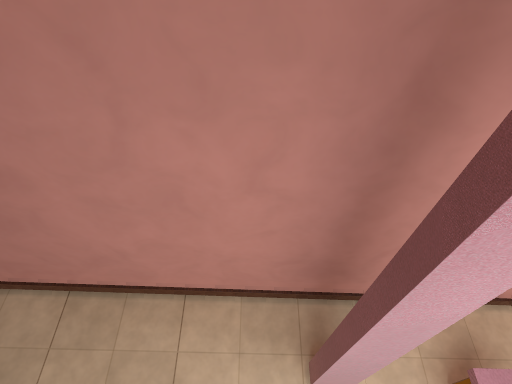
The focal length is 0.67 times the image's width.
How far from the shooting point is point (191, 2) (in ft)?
3.418

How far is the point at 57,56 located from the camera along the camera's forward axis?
118.2 cm

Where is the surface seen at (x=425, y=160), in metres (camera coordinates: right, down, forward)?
(0.769, -0.143, 1.570)

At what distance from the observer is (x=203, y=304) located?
272.2 cm

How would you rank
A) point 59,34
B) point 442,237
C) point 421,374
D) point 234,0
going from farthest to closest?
1. point 421,374
2. point 59,34
3. point 234,0
4. point 442,237

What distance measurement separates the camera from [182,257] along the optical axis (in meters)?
2.317

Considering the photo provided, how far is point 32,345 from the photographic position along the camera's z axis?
2457 mm

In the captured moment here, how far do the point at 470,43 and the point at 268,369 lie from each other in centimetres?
228.3

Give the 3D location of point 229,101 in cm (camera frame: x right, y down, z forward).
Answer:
(-10.1, -34.6, 132.3)

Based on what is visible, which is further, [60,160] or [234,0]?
[60,160]

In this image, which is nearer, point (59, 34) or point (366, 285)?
point (59, 34)

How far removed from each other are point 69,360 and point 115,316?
0.391 metres

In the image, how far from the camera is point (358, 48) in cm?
115.2

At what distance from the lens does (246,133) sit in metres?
1.450

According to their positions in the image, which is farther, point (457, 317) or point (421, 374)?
point (421, 374)

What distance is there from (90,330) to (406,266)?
2345 millimetres

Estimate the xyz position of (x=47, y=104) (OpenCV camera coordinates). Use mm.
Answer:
(-807, -339, 1340)

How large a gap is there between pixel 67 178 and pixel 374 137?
1445mm

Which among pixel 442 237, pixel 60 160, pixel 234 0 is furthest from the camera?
pixel 60 160

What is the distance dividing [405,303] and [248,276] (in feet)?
4.873

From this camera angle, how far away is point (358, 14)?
1066mm

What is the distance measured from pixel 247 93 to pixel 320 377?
1.830 meters

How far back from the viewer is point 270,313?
271.4 cm
